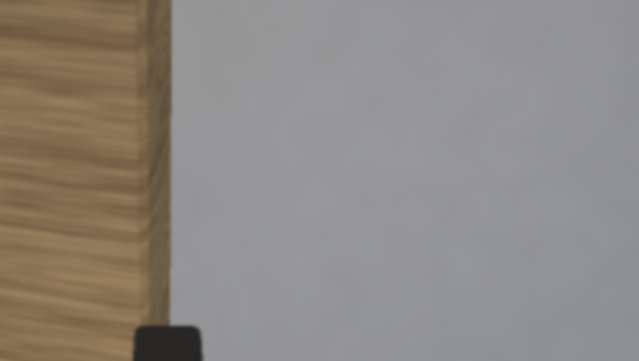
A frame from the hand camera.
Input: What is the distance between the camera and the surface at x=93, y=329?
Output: about 0.8 feet
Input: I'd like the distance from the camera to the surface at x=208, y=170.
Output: about 4.0 feet
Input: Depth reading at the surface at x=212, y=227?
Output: about 4.2 feet
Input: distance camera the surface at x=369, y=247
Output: about 4.2 feet
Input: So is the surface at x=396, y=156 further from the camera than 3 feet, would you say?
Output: yes
